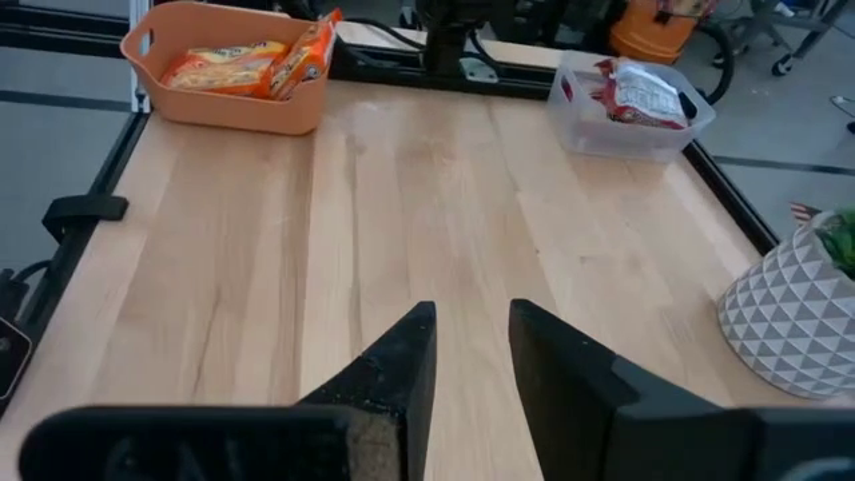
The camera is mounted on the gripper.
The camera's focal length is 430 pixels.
1. How close are the fingertips to the potted plant at <788, 305>, distance-wise? (Unit: cm) Leave out the unit.
39.1
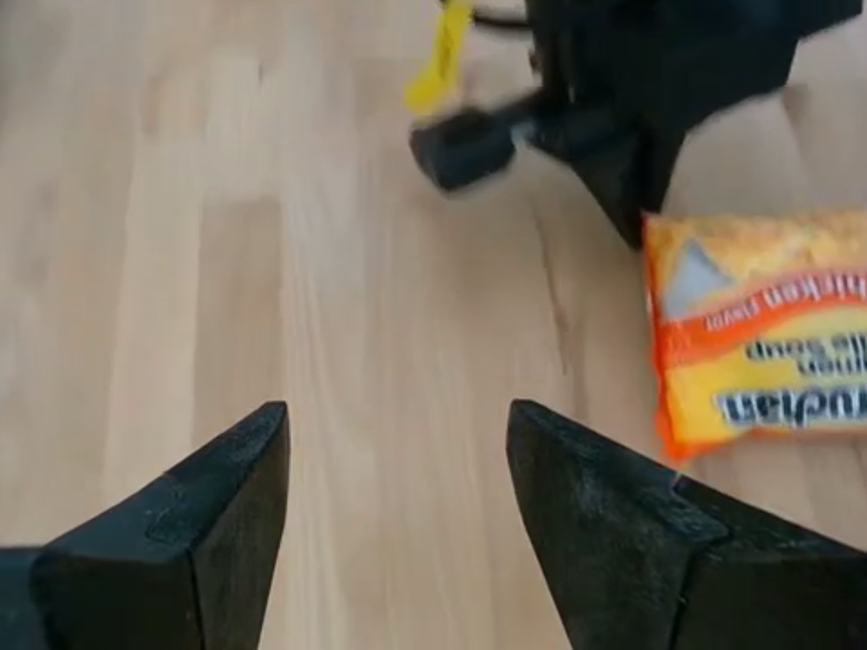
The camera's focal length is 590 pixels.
2. How close are the fingertips to the orange-yellow noodle packet at <784, 291>, distance-wise? (Unit: cm) Leave out the unit.
22.6
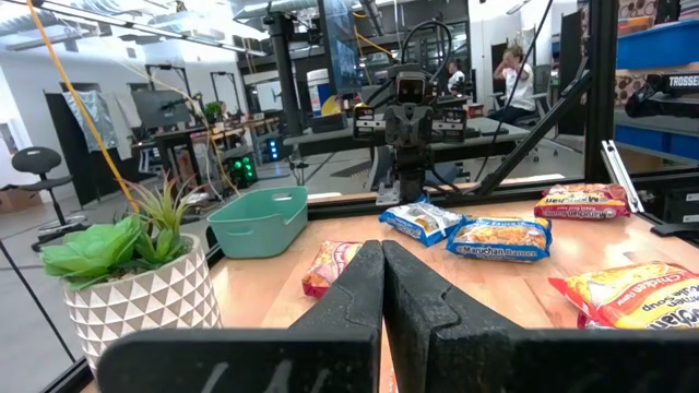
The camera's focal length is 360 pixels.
3. How close are the fingertips to the potted green plant at <129, 265>, distance-wise? (Unit: cm) Leave out the unit.
31.3
